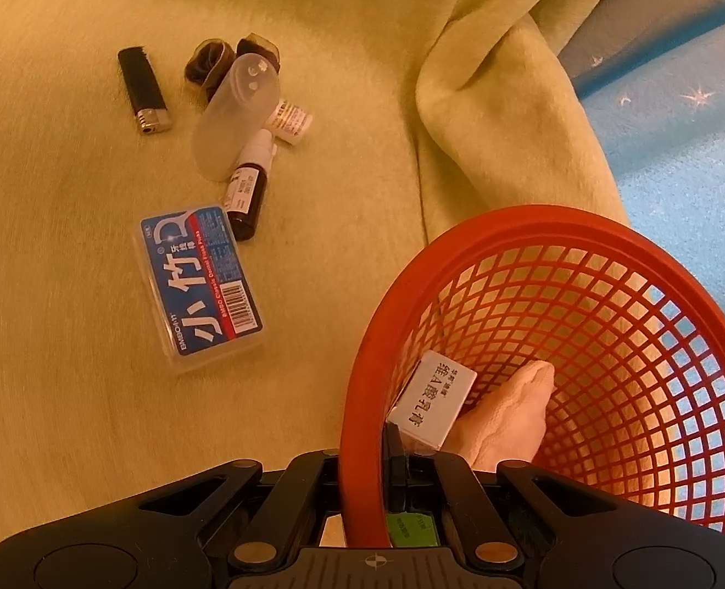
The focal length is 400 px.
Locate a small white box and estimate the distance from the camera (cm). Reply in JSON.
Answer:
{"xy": [434, 398], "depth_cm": 15.7}

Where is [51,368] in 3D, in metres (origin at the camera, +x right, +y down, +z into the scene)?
(-0.155, 0.032, 0.160)

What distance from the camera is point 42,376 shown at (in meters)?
0.156

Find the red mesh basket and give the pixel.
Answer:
(651, 307)

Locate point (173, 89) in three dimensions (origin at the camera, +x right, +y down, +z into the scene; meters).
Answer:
(-0.118, -0.134, 0.220)

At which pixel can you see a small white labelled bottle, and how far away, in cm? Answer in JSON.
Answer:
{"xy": [291, 121], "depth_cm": 23.7}

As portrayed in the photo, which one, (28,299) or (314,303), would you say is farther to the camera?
(314,303)

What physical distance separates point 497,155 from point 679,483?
0.729 feet

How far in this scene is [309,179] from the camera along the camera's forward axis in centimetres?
26.2

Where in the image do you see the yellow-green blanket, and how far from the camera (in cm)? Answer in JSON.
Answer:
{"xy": [492, 121], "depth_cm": 26.3}

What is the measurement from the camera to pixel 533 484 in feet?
0.234

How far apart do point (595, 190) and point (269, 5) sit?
27.0cm

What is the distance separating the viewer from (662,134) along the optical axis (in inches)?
11.83

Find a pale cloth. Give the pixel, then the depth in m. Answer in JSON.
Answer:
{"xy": [514, 417], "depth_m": 0.182}

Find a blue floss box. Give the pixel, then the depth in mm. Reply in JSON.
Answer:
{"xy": [199, 280], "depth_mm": 192}

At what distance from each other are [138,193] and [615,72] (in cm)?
45.6

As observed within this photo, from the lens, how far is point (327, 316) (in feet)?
0.822

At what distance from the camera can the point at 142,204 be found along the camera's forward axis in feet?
0.665

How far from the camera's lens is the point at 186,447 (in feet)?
0.620

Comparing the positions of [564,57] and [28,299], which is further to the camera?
[564,57]

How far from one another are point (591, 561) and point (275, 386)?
198 mm

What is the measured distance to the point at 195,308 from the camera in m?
0.189
